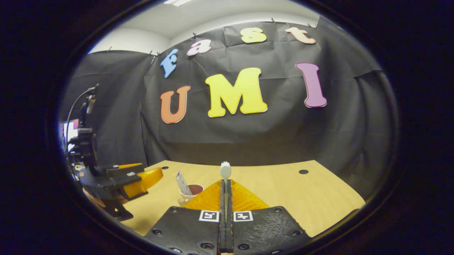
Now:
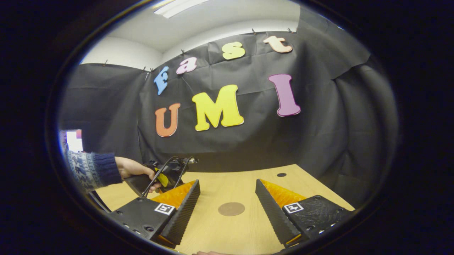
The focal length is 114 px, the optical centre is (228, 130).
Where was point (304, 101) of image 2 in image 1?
[329, 95]
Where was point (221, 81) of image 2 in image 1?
[240, 64]
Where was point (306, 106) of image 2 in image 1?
[330, 100]
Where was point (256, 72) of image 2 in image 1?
[280, 58]
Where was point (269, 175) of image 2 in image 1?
[290, 171]
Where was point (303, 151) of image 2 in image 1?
[323, 147]
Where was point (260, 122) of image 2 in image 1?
[285, 112]
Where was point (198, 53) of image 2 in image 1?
[212, 36]
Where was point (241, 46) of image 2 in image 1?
[261, 31]
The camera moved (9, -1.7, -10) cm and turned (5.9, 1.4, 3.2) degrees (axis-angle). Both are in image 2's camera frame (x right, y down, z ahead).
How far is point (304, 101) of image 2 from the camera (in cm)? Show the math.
Same point in image 1: (329, 95)
Lens distortion: too large to triangulate
Depth ≈ 55.3 cm
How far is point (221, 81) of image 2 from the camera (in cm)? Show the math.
Same point in image 1: (240, 64)
Lens distortion: too large to triangulate
Depth ≈ 76.9 cm
